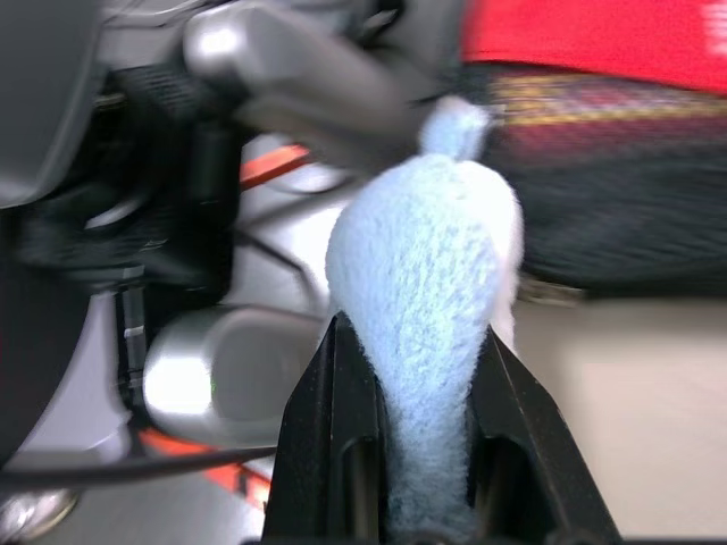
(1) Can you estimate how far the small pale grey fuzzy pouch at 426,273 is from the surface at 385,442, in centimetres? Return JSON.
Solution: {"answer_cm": 2.6}
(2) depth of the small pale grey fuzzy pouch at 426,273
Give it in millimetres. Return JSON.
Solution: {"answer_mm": 68}
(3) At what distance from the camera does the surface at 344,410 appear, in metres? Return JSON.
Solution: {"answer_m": 0.063}
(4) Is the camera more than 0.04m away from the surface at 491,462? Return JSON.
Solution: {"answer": true}
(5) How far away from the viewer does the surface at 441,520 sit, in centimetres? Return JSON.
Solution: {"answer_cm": 6.8}
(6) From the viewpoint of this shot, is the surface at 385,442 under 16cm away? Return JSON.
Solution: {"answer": true}
